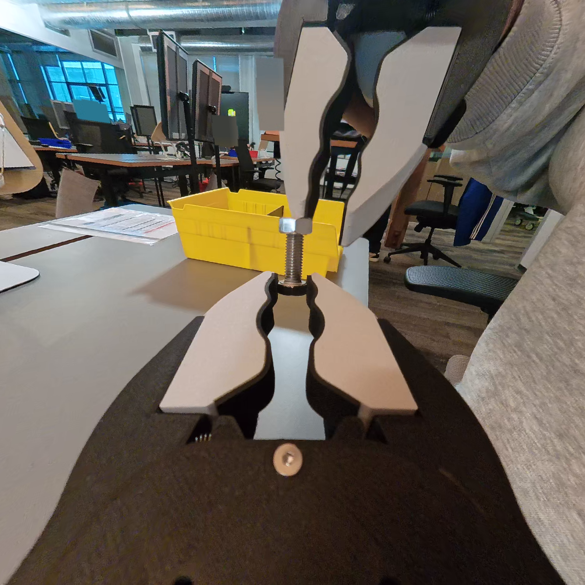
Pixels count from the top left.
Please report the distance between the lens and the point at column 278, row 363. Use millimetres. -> 258 millimetres, roughly.
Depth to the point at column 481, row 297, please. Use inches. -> 13.4 inches, roughly.
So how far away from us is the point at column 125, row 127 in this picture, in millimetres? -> Somewhere near 3724 millimetres.
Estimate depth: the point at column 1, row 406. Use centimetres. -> Approximately 19.7 centimetres.
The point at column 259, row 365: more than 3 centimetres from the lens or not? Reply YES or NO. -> YES
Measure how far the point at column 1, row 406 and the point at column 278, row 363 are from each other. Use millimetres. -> 227 millimetres
